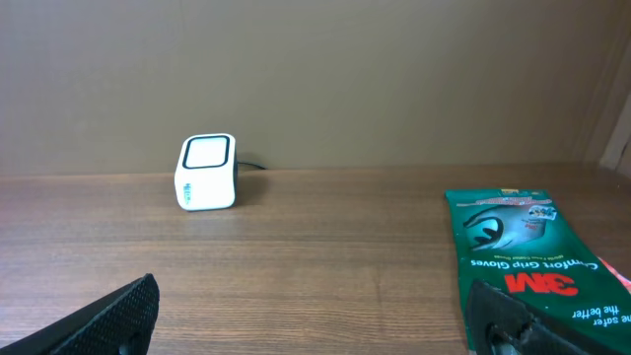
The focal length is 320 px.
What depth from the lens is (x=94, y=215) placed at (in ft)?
1.658

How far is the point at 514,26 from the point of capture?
531mm

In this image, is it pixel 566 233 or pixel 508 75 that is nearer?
pixel 566 233

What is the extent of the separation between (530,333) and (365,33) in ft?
1.792

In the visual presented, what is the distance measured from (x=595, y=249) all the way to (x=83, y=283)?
0.624 meters

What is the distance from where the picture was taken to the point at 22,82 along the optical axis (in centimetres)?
57.6

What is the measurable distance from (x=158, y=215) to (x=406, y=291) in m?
0.382

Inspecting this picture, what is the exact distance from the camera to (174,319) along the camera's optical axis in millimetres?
319

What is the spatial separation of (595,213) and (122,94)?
0.807m

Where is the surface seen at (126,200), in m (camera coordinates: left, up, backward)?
(0.319, -0.041, -0.546)

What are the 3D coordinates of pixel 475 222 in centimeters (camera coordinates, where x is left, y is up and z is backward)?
(-22.1, -6.2, -43.1)

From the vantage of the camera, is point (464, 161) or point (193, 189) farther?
point (464, 161)

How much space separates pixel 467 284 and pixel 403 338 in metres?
0.098

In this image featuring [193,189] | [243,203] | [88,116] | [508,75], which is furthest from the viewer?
[88,116]

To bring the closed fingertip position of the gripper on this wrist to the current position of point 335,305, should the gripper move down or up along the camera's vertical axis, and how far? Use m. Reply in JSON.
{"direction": "down", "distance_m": 0.099}

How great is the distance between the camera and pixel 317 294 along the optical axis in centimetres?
34.5

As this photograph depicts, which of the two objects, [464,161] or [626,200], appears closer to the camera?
[626,200]

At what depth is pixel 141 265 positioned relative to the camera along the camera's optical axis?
394 millimetres

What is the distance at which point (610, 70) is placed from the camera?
560 mm

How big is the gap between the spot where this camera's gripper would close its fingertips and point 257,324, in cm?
24.9

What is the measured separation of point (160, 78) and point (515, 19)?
24.32 inches

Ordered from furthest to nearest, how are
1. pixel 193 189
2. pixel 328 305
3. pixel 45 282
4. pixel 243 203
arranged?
pixel 243 203, pixel 193 189, pixel 45 282, pixel 328 305

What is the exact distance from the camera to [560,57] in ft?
1.807

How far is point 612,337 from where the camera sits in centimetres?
27.2

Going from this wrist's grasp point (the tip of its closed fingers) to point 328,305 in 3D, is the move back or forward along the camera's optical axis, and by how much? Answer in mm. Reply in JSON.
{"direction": "forward", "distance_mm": 237}

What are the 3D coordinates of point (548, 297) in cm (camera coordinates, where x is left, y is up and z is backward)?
(-22.6, -11.5, -30.2)

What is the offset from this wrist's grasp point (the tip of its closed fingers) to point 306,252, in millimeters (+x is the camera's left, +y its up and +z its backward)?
(8, -63, -314)
